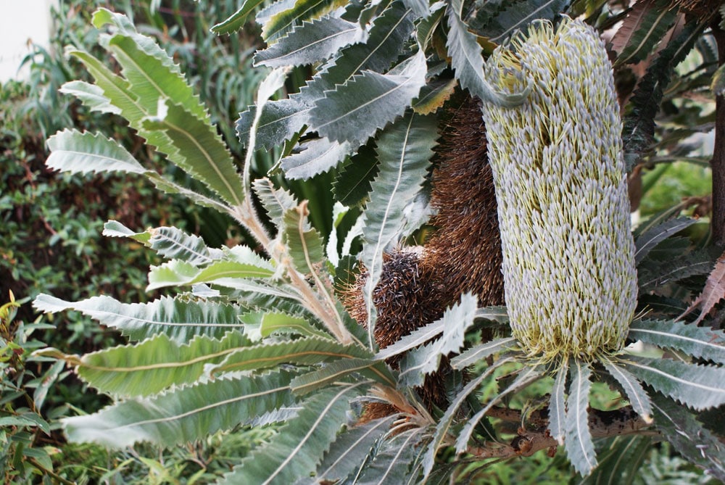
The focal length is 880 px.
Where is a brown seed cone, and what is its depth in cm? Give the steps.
Pixel: (465, 212)
Edge pixels: (462, 100), (478, 303)
Size in the image = sqrt((478 - 462)**2 + (303 - 100)**2) = 204 px
Physical size ~ 14.5 cm
Distance from the camera = focal length * physical size / size in the image = 880 * 14.5 / 204 = 62.5 cm
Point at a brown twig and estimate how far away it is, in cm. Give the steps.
Pixel: (542, 436)
Edge pixels: (467, 450), (644, 420)
Size in the image = sqrt((644 - 467)**2 + (450 - 420)**2) = 180 px
Physical size ~ 13.7 cm
Distance from the camera = focal length * physical size / size in the image = 880 * 13.7 / 180 = 67.0 cm
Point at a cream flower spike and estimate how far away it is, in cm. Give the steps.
Pixel: (561, 194)
Edge pixels: (547, 23), (576, 357)
Size in the image = sqrt((576 - 547)**2 + (357 - 23)**2) = 335 px
Physical size ~ 21.1 cm
Distance from the camera = focal length * physical size / size in the image = 880 * 21.1 / 335 = 55.4 cm
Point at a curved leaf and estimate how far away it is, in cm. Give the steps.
Pixel: (183, 412)
Edge pixels: (68, 436), (290, 392)
Size in the image = sqrt((290 - 68)**2 + (436 - 392)**2) = 226 px
Physical size ~ 13.3 cm
Distance from the camera = focal length * physical size / size in the image = 880 * 13.3 / 226 = 51.8 cm
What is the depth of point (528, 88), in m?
0.538
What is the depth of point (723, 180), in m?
0.738
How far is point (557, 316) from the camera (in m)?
0.560
